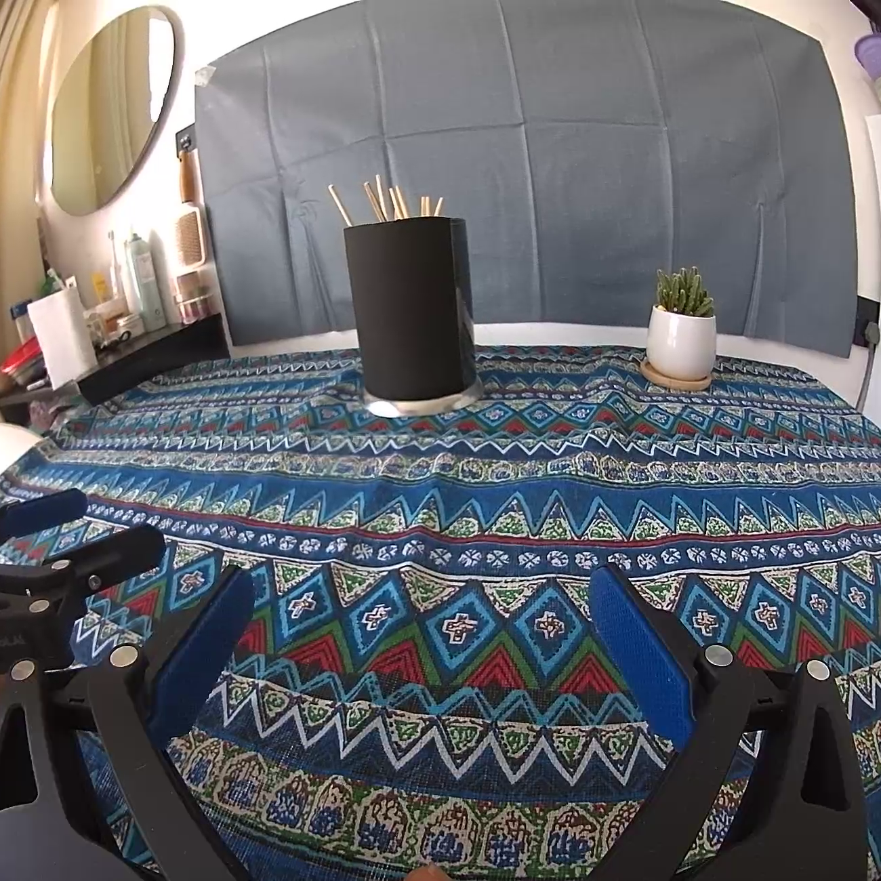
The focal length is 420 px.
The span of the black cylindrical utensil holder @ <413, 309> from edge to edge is 10 centimeters.
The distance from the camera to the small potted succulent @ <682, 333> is 33 centimeters.
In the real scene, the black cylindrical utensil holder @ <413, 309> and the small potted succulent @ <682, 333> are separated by 26 centimeters, point to point.
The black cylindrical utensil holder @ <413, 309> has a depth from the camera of 32 centimeters.
